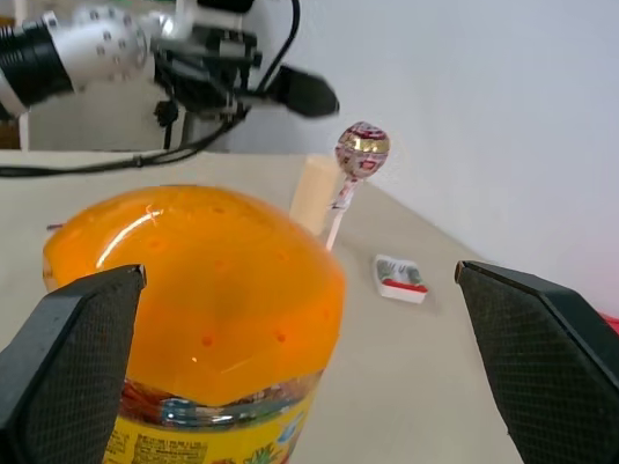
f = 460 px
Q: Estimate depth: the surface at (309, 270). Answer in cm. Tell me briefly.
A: The surface at (309, 270) sits about 20.4cm away.
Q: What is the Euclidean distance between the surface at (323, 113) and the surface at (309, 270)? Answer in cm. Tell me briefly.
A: 14.5cm
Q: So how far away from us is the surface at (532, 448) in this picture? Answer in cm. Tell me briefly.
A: Roughly 7.5cm.
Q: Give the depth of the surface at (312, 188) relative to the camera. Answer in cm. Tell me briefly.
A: Maybe 65.4cm.
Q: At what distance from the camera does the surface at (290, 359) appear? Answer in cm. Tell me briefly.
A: 17.9cm from the camera.
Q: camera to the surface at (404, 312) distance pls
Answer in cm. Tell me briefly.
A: Around 55.8cm.
